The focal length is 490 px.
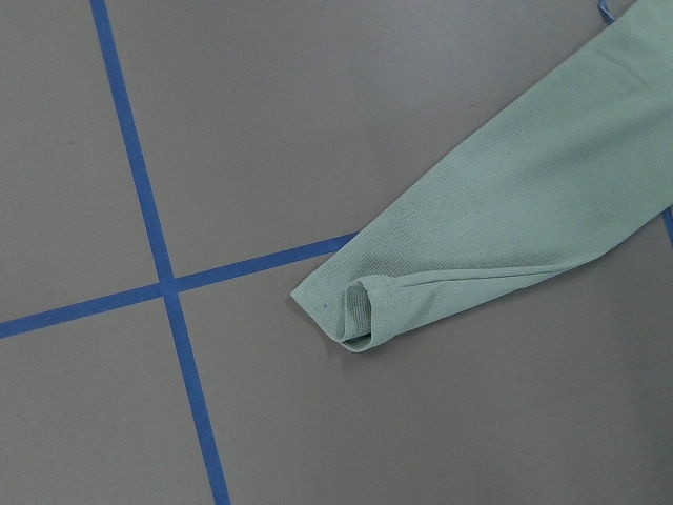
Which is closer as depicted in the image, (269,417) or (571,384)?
(269,417)

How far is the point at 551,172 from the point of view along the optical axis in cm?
39.0

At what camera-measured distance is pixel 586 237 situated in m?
0.385

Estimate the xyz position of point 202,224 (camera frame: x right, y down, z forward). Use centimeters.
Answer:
(-9.5, -2.2, 34.5)

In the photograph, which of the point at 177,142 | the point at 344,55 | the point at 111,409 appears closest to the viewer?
the point at 111,409

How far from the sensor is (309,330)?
1.148ft

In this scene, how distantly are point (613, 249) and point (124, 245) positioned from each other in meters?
0.374

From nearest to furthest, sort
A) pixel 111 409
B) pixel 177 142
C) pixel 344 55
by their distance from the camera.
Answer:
pixel 111 409, pixel 177 142, pixel 344 55

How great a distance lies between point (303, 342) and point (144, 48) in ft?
0.787

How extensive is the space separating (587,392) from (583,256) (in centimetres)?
10.6

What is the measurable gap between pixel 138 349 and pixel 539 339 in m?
0.294

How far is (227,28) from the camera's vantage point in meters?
0.363

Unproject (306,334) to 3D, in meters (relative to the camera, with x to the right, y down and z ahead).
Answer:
(-0.022, 0.056, 0.349)

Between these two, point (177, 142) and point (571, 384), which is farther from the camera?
point (571, 384)

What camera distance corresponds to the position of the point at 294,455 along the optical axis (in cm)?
33.8

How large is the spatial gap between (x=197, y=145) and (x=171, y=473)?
0.739 feet

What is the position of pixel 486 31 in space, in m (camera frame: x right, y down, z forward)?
(0.122, -0.183, 0.398)

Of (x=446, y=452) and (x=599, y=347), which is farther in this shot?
(x=599, y=347)

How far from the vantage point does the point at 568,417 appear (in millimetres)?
373

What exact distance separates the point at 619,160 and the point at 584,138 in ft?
0.116

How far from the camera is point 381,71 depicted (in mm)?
379

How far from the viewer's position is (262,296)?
347mm

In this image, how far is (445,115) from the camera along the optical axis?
384 millimetres
